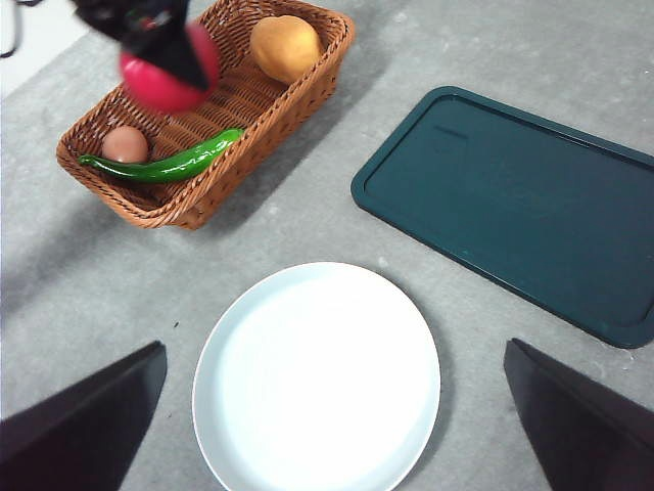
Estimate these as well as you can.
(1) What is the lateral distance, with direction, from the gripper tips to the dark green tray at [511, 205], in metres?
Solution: Right 0.148 metres
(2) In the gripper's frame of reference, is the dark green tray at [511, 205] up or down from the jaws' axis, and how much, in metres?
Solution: Down 0.038 metres
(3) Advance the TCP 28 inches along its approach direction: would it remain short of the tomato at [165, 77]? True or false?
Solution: False
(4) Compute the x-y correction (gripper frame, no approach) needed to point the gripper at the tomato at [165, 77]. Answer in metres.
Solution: Left 0.140 metres; up 0.062 metres
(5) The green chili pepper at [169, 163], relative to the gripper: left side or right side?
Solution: Left
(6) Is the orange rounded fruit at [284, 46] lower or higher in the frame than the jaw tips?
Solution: Higher
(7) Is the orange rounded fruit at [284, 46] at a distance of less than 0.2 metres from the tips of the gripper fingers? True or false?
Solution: False
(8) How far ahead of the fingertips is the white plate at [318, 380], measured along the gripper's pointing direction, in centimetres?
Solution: Approximately 18.4 centimetres
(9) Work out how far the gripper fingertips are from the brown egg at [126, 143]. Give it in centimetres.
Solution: Approximately 42.8 centimetres
